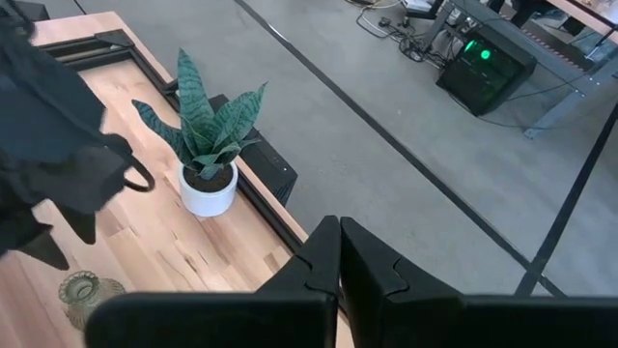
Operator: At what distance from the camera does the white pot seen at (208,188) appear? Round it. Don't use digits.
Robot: Fifty-two centimetres
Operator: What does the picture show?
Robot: A potted plant with upright green leaves stands on a wooden tabletop, with dark gripper parts in view and a grey floor beyond.
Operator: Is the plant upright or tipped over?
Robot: Upright
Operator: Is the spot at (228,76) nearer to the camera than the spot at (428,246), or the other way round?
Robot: The spot at (428,246)
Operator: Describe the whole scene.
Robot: A wooden work surface with black rails holds a leafy plant in a white pot and a small ribbed glass-like object, with a dark mechanical gripper at the left. Beyond it is a grey floor crossed by dark lines. At the upper right, a black box with glowing green lights sits near cables and a metal frame.
